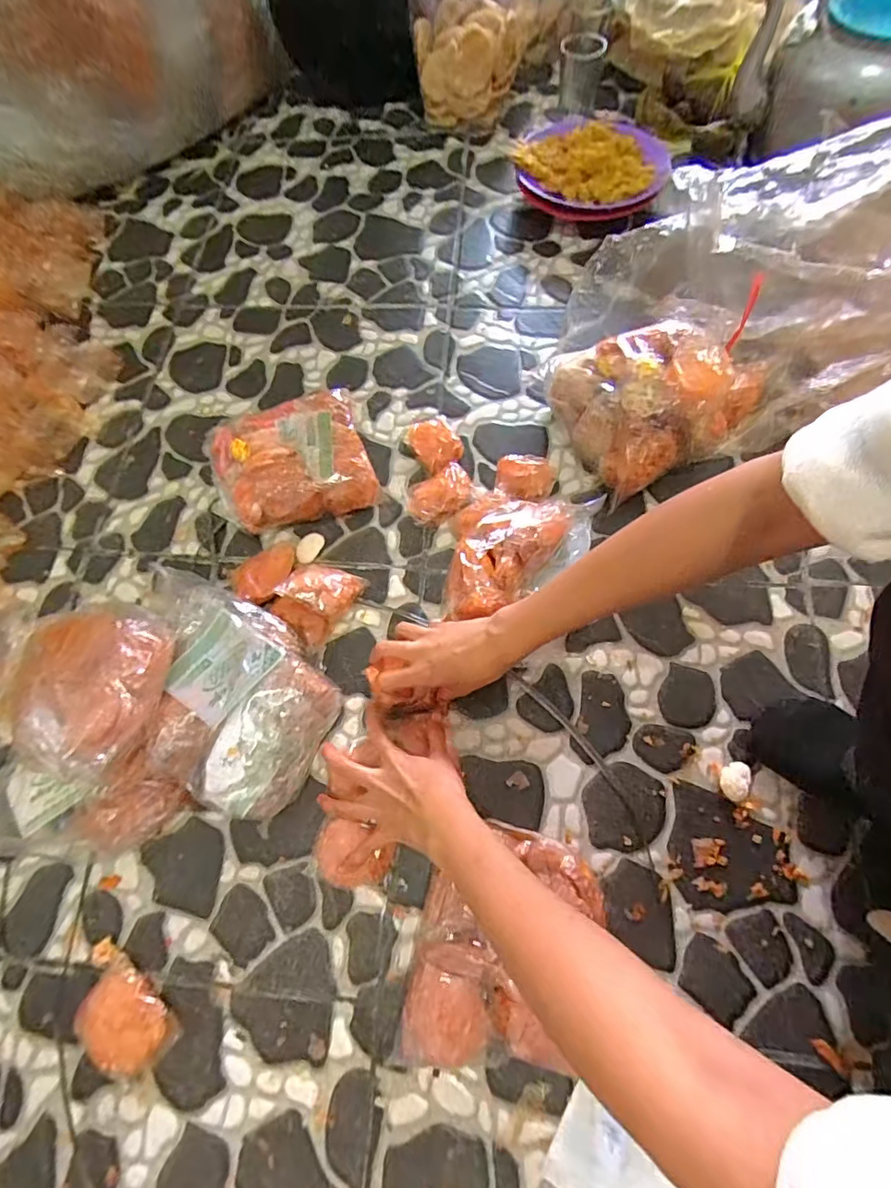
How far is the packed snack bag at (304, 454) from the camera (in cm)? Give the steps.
Endpoints: (220, 489), (364, 444)
Real size: about 17.8 cm
Size in the image = sqrt((364 - 220)^2 + (489 - 444)^2) = 151 px
Focal length: about 530 px
Depth = focal length * real size / size in the image = 530 * 17.8 / 151 = 62.5 cm
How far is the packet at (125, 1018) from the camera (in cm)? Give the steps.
Endpoints: (91, 953), (173, 1041)
Real size: about 10.0 cm
Size in the image = sqrt((173 - 91)^2 + (1041 - 953)^2) = 120 px
Depth = focal length * real size / size in the image = 530 * 10.0 / 120 = 44.2 cm
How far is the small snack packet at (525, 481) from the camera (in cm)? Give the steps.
Endpoints: (494, 479), (556, 479)
Real size: about 7.1 cm
Size in the image = 556 - 494 = 62 px
Depth = focal length * real size / size in the image = 530 * 7.1 / 62 = 60.7 cm
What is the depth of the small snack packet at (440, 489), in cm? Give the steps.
Endpoints: (410, 514), (469, 478)
Real size: about 8.1 cm
Size in the image = sqrt((469 - 410)^2 + (514 - 478)^2) = 69 px
Depth = focal length * real size / size in the image = 530 * 8.1 / 69 = 62.2 cm
